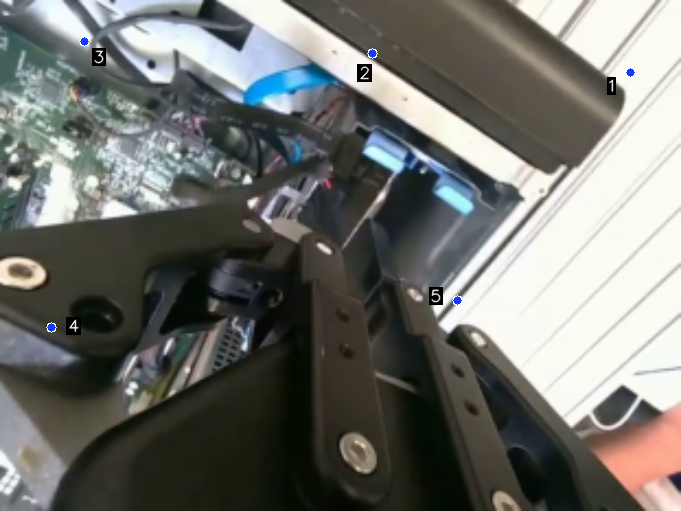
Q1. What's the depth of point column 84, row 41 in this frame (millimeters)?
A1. 292

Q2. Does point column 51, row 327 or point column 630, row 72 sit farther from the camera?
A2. point column 630, row 72

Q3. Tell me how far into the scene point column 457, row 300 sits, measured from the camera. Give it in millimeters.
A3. 200

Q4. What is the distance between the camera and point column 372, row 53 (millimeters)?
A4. 148

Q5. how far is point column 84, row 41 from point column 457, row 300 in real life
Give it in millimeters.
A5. 285

